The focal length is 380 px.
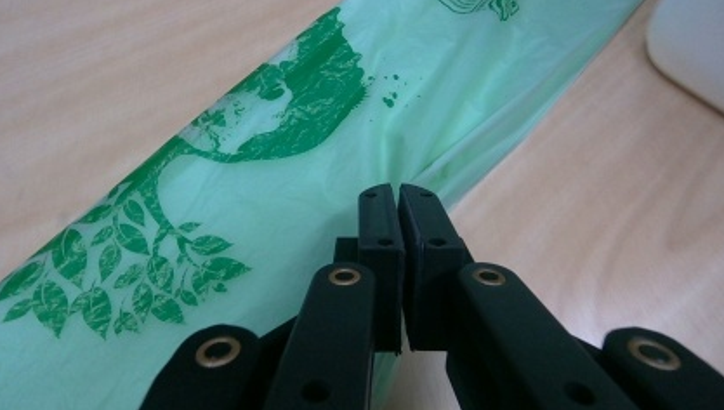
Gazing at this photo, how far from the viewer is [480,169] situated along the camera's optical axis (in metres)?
0.128

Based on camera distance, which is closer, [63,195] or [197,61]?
[63,195]

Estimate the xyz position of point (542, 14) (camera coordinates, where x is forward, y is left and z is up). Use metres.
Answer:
(0.164, -0.079, 0.083)

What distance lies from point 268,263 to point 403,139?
0.056 meters

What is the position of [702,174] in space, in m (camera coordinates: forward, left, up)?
(0.130, -0.117, 0.010)

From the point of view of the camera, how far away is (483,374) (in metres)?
0.062

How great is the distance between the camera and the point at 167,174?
0.402 ft

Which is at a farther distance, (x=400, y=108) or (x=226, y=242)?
(x=400, y=108)

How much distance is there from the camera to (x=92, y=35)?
0.487 feet

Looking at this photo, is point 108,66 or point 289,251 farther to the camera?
point 108,66

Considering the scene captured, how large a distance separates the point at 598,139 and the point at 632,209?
1.11 inches

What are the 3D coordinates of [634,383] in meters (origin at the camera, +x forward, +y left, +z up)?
(0.052, -0.038, -0.025)

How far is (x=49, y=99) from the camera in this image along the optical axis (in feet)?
0.437

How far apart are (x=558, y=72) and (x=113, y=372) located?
17.5 cm

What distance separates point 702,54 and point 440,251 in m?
0.145

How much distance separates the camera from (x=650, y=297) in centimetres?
11.0

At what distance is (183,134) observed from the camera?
12.9cm

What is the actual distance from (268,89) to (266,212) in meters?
0.058

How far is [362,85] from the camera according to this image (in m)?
0.133

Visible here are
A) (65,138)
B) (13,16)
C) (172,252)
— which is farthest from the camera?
(13,16)

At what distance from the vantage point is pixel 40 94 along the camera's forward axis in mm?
134

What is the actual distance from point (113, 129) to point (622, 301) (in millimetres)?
172

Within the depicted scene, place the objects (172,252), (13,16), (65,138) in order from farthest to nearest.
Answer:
1. (13,16)
2. (65,138)
3. (172,252)
